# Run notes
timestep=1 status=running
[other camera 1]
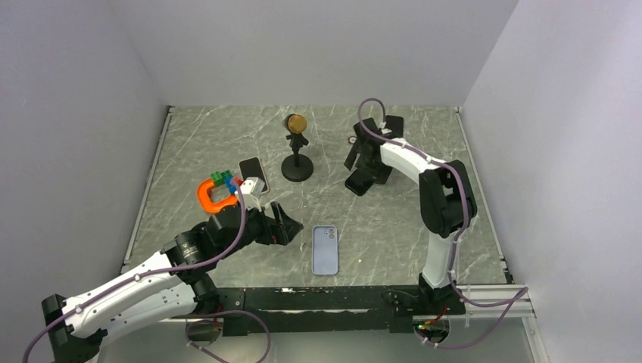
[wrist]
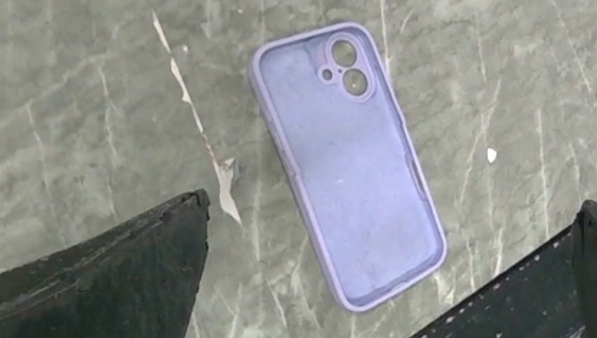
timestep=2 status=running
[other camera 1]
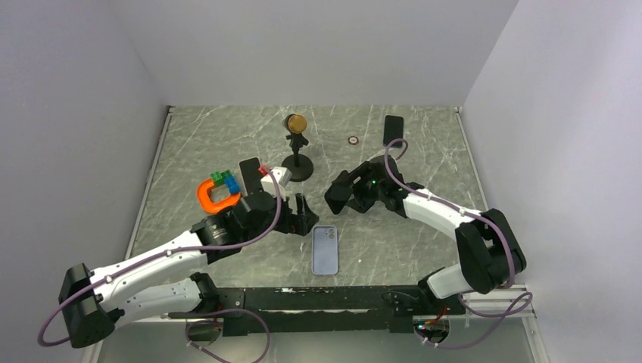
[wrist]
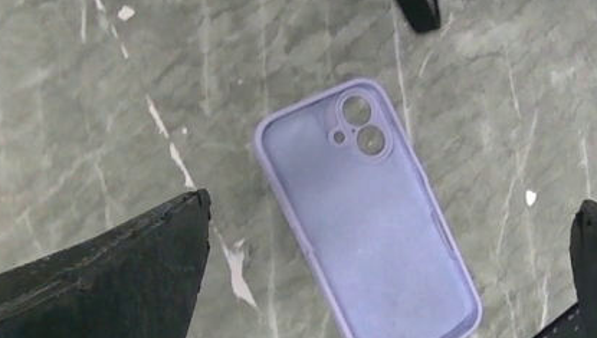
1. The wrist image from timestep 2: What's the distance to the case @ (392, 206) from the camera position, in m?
~0.333 metres
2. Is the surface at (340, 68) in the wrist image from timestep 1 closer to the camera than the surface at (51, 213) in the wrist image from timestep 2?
Nope
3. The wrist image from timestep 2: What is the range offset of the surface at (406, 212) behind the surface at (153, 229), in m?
~0.208 metres
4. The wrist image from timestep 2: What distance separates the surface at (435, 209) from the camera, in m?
~0.334 metres
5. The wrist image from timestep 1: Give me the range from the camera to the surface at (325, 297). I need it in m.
~0.340 metres
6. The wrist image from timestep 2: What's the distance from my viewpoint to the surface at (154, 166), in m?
~0.305 metres
